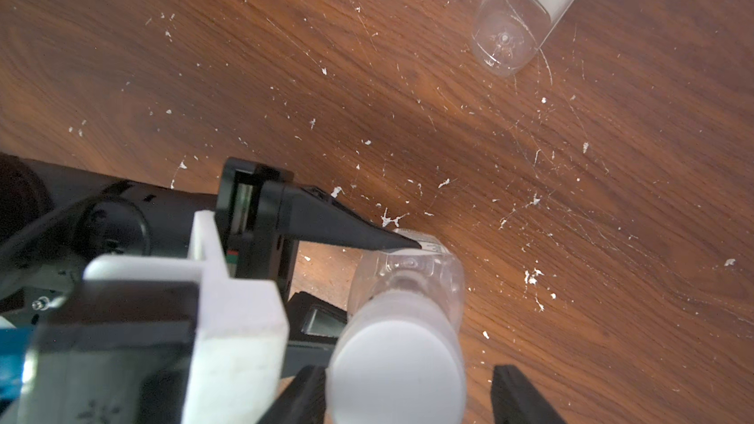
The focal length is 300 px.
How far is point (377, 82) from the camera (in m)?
0.304
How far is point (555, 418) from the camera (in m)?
0.072
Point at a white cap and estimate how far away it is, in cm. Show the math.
Position in the image: (397, 394)
Endpoints: (327, 379), (465, 379)
Size in pixels = 465 − 327 = 138 px
Real size ≈ 3.7 cm
Depth = focal length × real size / size in pixels = 300 × 3.7 / 138 = 8.0 cm
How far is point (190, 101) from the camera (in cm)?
30.7
